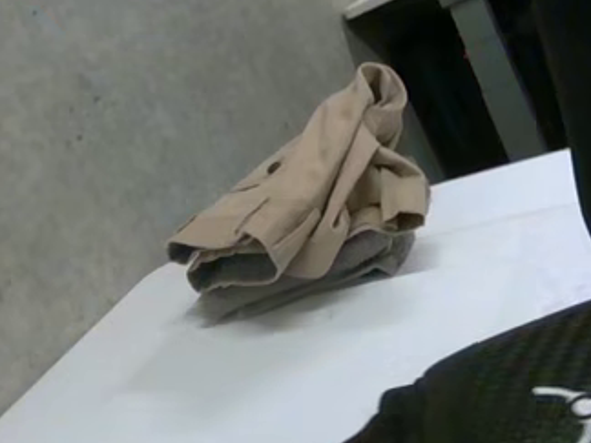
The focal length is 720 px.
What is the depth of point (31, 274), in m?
0.852
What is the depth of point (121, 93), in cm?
105.6
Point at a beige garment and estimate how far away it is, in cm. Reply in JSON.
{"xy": [367, 254], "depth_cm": 61.3}
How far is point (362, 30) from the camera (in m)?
1.851
